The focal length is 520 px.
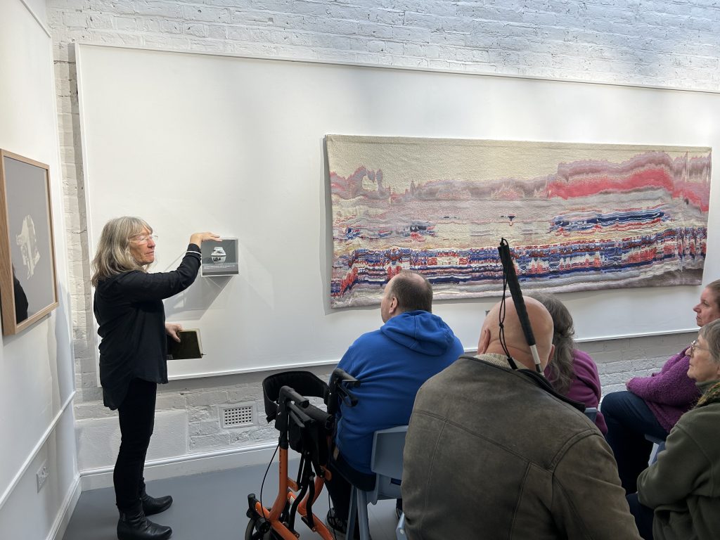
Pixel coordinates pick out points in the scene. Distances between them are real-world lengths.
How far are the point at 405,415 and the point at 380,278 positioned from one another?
5.14ft

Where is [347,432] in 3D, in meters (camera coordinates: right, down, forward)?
(-0.05, 0.63, 2.01)

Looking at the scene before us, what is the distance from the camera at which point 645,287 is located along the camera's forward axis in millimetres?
4098

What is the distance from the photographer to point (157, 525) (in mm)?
2553

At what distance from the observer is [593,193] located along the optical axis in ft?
12.7

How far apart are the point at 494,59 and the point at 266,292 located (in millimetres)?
2248

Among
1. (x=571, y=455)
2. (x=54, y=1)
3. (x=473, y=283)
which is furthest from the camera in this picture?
(x=473, y=283)

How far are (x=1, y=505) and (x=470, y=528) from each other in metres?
1.63

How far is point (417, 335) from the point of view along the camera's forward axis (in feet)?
6.42

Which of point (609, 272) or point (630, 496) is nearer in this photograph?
point (630, 496)

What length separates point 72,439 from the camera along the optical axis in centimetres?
290

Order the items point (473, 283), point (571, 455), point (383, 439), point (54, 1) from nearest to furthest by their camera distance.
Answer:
point (571, 455), point (383, 439), point (54, 1), point (473, 283)

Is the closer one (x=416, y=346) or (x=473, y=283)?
(x=416, y=346)

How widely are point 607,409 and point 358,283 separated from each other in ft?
5.27

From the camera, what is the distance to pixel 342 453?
205 cm

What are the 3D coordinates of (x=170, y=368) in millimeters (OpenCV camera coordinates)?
(-1128, 584, 3105)

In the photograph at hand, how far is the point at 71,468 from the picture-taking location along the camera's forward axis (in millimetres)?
2824

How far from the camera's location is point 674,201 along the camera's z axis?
13.3 feet

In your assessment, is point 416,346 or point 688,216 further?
point 688,216

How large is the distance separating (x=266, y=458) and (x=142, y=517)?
95 cm

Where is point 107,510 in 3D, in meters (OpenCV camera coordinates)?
(-1.35, 1.28, 2.78)

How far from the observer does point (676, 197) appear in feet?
13.4

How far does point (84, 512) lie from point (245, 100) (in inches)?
96.7
